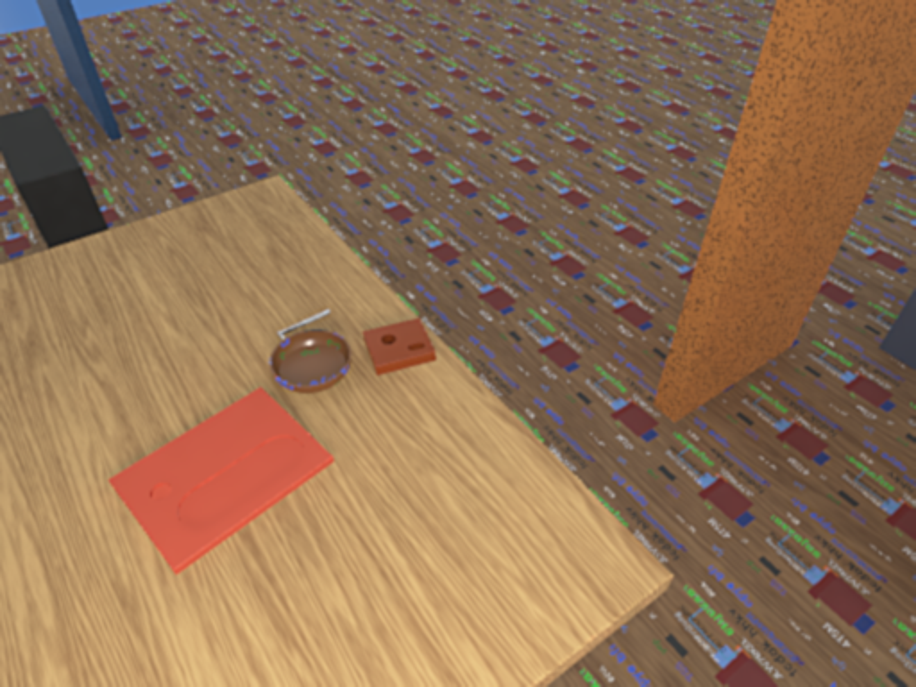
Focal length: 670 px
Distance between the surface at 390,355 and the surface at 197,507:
251 mm
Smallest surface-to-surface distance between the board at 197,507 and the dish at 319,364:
16 mm
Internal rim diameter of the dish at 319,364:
84 mm
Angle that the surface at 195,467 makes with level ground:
0°
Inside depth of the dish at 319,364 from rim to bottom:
16 mm
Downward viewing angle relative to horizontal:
44°
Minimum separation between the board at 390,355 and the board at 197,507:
104 mm
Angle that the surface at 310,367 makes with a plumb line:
90°
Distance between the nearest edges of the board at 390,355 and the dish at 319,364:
20 mm
